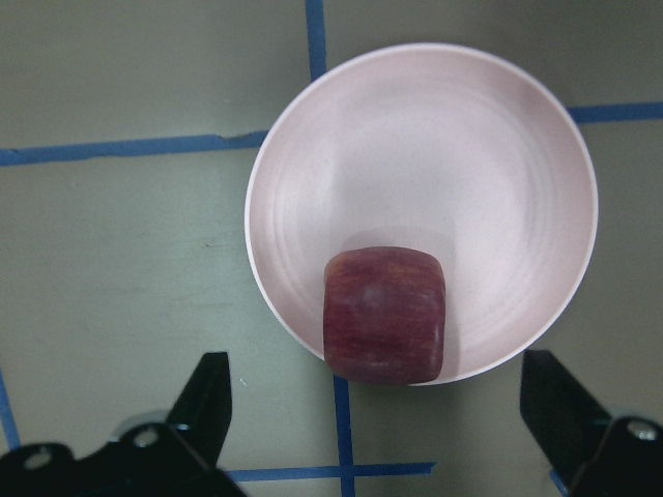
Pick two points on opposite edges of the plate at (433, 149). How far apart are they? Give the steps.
Actual span ≈ 19.4 cm
Opposite edges: (252, 171), (592, 246)
Span in pixels = √((592 − 252)² + (246 − 171)²) = 348 px
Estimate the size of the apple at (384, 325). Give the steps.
Actual span ≈ 7.1 cm
Opposite edges: (384, 246), (384, 383)
Span in pixels = 383 − 246 = 137 px
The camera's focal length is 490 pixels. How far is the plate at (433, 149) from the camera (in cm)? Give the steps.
Distance = focal length × actual span ÷ span in pixels = 490 × 19.4 ÷ 348 = 27.3 cm
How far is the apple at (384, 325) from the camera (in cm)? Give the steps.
Distance = focal length × actual span ÷ span in pixels = 490 × 7.1 ÷ 137 = 25.4 cm
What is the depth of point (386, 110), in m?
0.28
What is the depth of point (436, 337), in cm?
23.6
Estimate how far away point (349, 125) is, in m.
0.28
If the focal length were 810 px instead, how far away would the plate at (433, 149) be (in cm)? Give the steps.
Distance = focal length × actual span ÷ span in pixels = 810 × 19.4 ÷ 348 = 45.2 cm
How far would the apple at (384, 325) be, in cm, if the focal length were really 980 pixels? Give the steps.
Distance = focal length × actual span ÷ span in pixels = 980 × 7.1 ÷ 137 = 50.8 cm
